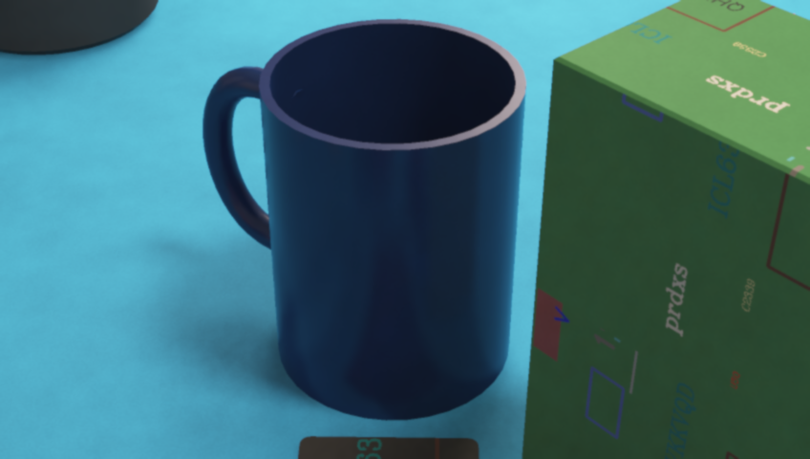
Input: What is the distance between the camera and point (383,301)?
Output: 36.4 centimeters
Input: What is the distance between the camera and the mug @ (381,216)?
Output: 34.7 centimeters
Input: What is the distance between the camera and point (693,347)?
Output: 27.7 centimeters
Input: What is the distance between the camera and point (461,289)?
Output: 36.9 centimeters
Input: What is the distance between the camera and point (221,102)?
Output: 40.5 centimeters
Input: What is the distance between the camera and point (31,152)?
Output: 51.7 centimeters
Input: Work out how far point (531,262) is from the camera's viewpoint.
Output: 45.7 centimeters
